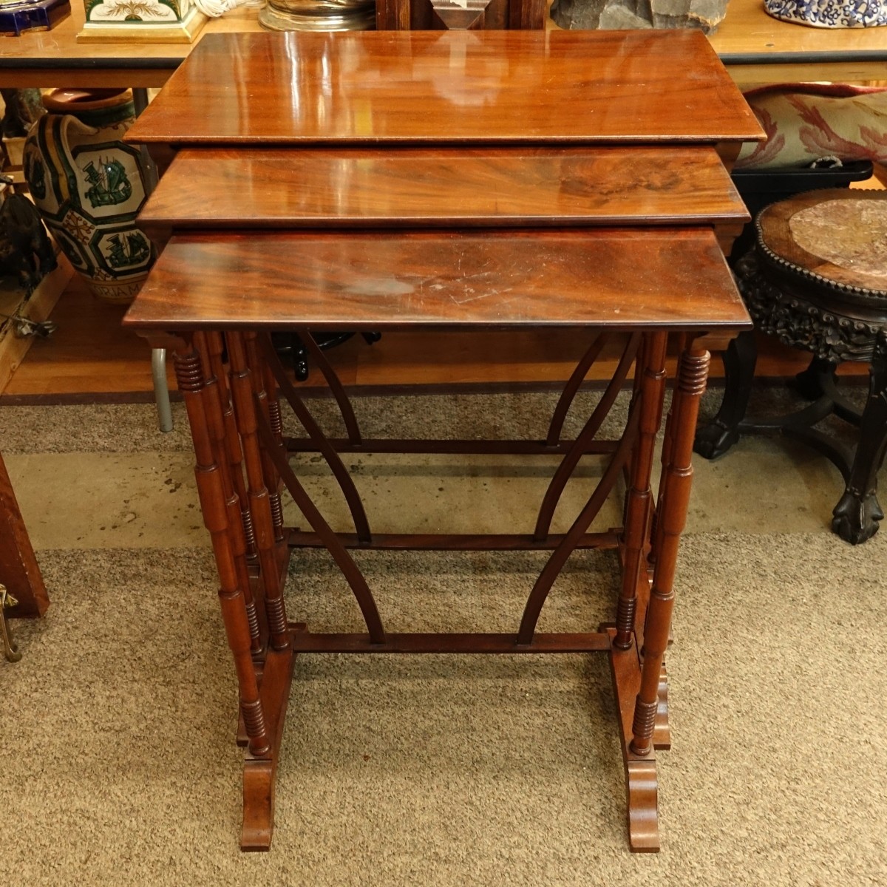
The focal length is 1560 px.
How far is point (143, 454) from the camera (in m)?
2.121
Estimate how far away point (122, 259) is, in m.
2.356
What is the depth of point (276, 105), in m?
1.507
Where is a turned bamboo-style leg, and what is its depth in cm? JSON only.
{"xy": [221, 545], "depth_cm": 145.0}
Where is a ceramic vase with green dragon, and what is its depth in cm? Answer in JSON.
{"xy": [92, 187], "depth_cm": 226.5}
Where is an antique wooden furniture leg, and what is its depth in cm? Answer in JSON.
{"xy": [235, 593], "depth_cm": 148.5}
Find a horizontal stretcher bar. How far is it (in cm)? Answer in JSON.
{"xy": [454, 541], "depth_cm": 183.8}
